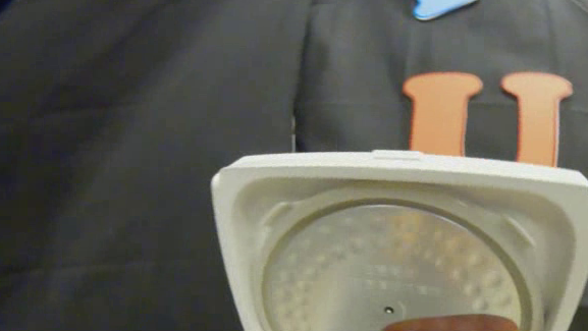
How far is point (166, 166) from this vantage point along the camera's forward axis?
0.712m

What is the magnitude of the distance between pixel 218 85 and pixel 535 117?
71.0 centimetres

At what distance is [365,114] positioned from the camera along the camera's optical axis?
0.682 m

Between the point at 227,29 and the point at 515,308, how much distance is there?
96.5cm

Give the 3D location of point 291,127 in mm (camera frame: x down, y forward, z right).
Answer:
(-111, 851, -9)

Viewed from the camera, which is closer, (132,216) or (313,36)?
(132,216)

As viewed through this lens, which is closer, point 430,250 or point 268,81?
point 430,250

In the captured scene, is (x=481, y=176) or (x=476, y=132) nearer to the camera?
(x=481, y=176)

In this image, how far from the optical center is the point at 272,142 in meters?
0.835

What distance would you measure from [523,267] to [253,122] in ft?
2.496

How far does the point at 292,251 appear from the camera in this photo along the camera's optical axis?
0.627 ft

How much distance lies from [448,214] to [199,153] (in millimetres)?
679

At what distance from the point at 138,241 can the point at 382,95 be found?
61.6cm

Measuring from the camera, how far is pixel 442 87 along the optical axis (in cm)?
57.9

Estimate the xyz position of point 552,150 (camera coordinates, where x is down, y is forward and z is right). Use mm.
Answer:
(-58, 430, 419)

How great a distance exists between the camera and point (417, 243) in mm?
160

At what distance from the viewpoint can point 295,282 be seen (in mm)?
197

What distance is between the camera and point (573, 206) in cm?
11.5

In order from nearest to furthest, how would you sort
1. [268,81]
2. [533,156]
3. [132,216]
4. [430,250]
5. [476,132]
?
[430,250], [533,156], [476,132], [132,216], [268,81]

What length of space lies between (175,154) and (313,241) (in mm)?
620

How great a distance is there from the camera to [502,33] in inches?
20.51

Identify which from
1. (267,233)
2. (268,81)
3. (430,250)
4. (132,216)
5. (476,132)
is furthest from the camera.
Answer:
(268,81)

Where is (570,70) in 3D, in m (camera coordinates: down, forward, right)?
(-0.245, 0.427, 0.465)
